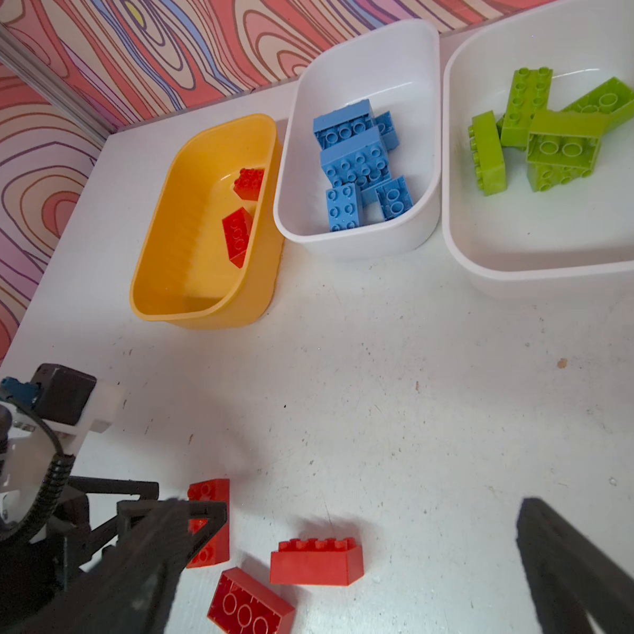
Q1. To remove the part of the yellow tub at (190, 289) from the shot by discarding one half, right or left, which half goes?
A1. Left

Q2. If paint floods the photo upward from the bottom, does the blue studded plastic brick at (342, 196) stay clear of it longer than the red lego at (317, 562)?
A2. Yes

